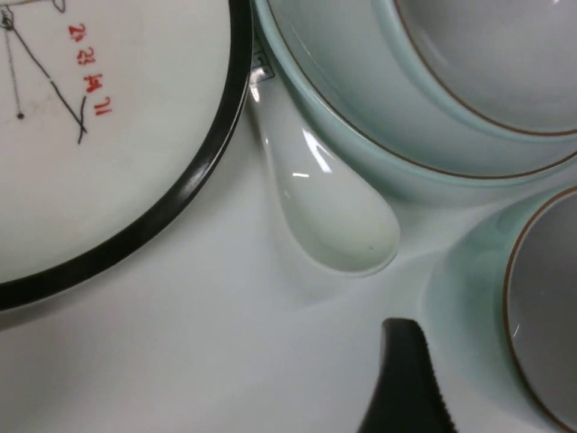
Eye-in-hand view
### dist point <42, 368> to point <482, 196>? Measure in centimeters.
18.2 cm.

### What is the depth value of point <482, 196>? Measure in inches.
9.2 in.

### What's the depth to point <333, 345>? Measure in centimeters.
20.8 cm.

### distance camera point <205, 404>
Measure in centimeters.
19.3 cm.

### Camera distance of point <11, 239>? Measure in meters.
0.178 m.

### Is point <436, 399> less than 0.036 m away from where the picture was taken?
No.

